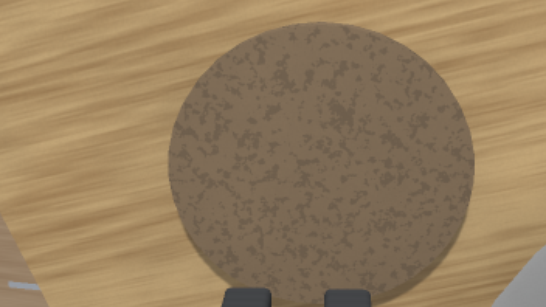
true distance the point at (x=165, y=231) to the coaster at (x=321, y=162):
6 cm
distance from camera to the coaster at (x=321, y=162):
18 cm
camera range to the point at (x=424, y=152):
18 cm
depth to the point at (x=295, y=17):
17 cm
the point at (x=515, y=51) range from camera:
17 cm
dist the point at (x=286, y=107) to the point at (x=160, y=155):
4 cm
depth at the point at (x=286, y=107):
18 cm
